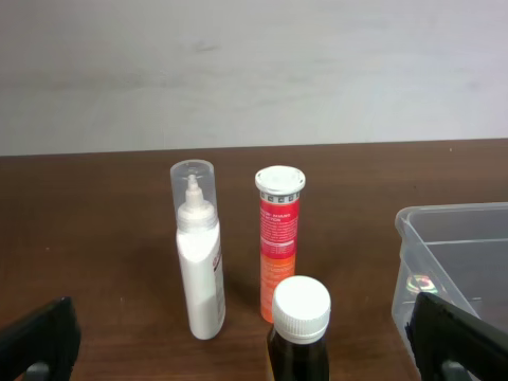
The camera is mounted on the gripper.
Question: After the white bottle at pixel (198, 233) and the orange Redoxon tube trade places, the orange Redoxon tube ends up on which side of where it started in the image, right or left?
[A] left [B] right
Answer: A

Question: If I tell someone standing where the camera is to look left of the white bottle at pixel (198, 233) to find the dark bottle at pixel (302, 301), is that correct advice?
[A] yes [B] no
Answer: B

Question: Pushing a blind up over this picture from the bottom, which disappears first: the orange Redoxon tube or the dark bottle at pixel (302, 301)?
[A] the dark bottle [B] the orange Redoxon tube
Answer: A

